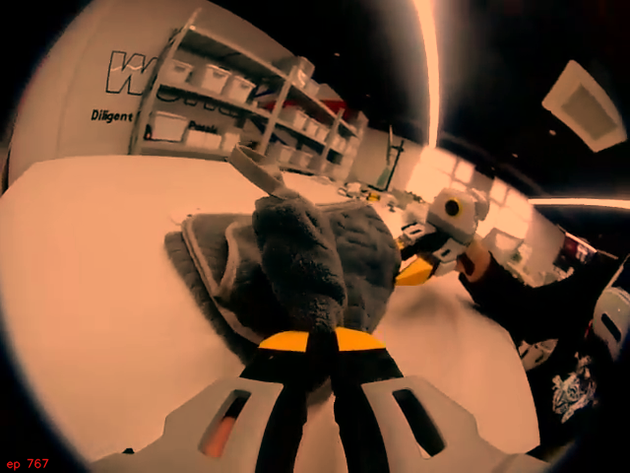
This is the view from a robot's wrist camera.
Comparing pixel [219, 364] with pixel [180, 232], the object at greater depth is pixel [180, 232].
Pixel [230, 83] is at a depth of 163.9 centimetres.
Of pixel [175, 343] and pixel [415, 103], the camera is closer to pixel [175, 343].
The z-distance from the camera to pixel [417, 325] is 23.1 centimetres.
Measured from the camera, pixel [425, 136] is 464.3 centimetres away.
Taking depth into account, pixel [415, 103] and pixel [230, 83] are 351.5 centimetres apart.
